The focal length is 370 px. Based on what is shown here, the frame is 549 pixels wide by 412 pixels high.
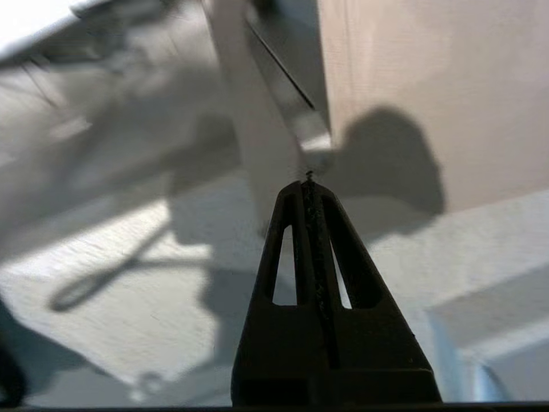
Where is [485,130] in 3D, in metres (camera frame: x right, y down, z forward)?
(0.122, -0.044, 0.215)

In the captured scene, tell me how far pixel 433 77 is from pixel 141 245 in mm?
185

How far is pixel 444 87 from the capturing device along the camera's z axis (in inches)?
7.69

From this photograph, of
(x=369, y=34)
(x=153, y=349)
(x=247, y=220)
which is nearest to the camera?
(x=369, y=34)

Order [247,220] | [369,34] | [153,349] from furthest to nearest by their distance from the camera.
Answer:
1. [153,349]
2. [247,220]
3. [369,34]

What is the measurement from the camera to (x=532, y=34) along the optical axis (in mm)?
187

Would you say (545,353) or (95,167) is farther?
(545,353)

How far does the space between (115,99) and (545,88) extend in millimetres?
228

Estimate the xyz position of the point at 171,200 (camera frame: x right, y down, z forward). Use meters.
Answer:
(-0.057, -0.003, 0.204)

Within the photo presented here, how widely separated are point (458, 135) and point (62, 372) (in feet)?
0.983

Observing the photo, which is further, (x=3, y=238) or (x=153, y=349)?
(x=153, y=349)

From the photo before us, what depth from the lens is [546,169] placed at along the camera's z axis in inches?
9.40

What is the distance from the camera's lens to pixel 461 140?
0.216m

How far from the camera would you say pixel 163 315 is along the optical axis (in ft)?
0.802

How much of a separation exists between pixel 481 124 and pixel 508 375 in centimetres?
16.6

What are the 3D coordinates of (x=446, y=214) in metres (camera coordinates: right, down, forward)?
(0.113, 0.006, 0.244)

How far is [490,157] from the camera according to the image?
226 mm

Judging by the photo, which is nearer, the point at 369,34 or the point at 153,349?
the point at 369,34

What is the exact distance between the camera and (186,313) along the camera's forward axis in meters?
0.248

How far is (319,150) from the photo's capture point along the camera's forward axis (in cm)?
19.7

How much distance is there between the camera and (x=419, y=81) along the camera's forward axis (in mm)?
191

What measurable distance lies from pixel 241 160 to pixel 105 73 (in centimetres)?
7.5

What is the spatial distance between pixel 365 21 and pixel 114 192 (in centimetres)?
15.1
